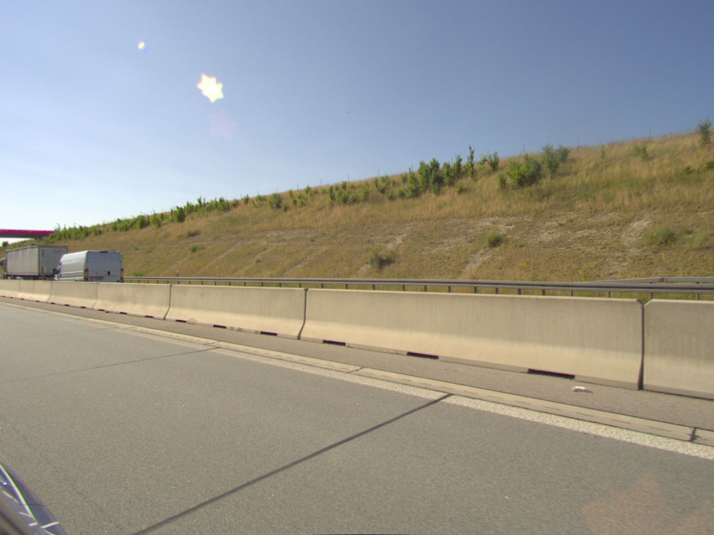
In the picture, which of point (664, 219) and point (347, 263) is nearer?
point (664, 219)

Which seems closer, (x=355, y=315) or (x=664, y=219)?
(x=355, y=315)

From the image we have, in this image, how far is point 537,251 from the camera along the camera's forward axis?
2616cm

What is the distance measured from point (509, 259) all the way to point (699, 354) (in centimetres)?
2254

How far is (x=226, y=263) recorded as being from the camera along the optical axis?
160 ft

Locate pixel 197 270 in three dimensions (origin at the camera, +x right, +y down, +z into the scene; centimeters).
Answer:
(-1809, 33, 5076)

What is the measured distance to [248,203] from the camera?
72.8 meters

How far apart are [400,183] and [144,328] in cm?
3999

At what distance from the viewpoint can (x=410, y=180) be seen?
49.1 metres

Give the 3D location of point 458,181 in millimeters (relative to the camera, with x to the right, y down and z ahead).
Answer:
(9773, -8026, 42473)

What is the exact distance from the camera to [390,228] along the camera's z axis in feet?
129

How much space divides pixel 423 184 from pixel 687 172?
2168 centimetres

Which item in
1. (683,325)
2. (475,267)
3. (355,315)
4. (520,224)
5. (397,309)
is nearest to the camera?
(683,325)

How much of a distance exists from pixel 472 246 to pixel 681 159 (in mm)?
14661

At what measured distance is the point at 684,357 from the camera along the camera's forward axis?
483 cm

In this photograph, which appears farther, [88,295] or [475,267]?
[475,267]

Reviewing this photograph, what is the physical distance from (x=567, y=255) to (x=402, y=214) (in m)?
18.2

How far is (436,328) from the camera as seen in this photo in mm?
7018

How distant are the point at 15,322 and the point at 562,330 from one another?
15.5 m

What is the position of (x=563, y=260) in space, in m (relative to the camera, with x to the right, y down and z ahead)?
(11.38, -0.41, 24.30)

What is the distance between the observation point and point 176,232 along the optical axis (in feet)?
247

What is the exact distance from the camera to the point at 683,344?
4.90m

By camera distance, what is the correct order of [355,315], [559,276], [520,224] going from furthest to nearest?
[520,224] → [559,276] → [355,315]
